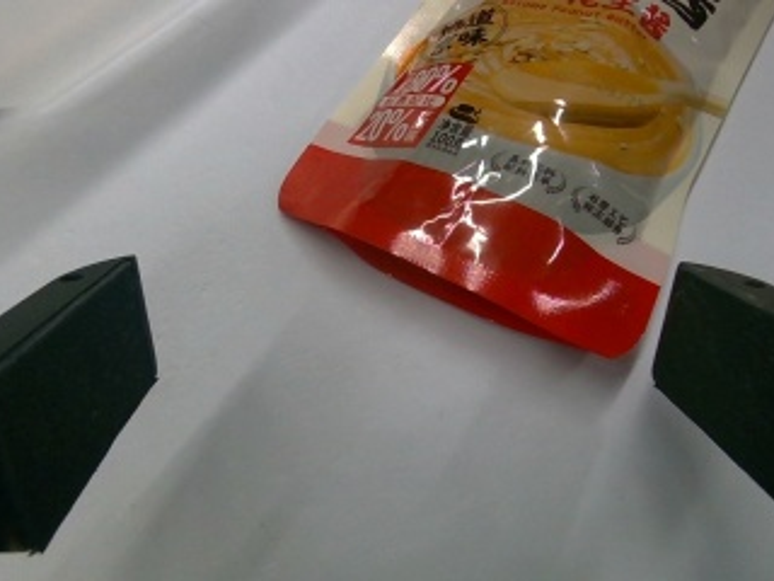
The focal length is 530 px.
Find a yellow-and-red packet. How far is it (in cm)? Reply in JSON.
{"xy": [533, 158], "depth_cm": 11.4}
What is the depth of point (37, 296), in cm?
7.4
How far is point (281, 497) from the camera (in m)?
0.107
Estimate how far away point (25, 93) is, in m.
0.161
